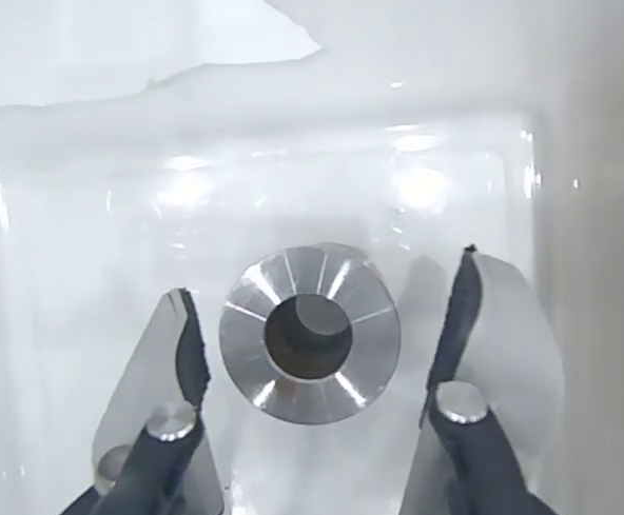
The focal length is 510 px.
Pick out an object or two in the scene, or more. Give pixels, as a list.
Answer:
- silver metal bushing (357, 377)

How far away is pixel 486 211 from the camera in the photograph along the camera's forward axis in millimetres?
148

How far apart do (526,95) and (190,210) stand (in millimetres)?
105

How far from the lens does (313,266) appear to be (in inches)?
4.33

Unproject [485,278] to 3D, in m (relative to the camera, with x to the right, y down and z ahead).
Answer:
(0.036, 0.004, 0.105)

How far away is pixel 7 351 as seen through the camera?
0.555 ft

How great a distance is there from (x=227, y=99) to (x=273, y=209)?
0.035m

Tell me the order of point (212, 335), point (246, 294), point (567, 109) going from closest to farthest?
point (246, 294) < point (567, 109) < point (212, 335)

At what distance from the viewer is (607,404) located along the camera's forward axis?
145mm

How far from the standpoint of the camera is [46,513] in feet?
0.563

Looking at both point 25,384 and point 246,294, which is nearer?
point 246,294

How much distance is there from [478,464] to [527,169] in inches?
3.83

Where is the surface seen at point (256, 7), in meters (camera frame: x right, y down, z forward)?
(-0.018, -0.074, 0.153)

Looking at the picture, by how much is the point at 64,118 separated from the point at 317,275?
0.105 m

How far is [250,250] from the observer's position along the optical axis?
0.158 m

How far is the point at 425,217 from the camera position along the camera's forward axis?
0.151 metres

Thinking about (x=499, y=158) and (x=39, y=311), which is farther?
(x=39, y=311)

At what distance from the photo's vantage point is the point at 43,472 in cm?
17.1
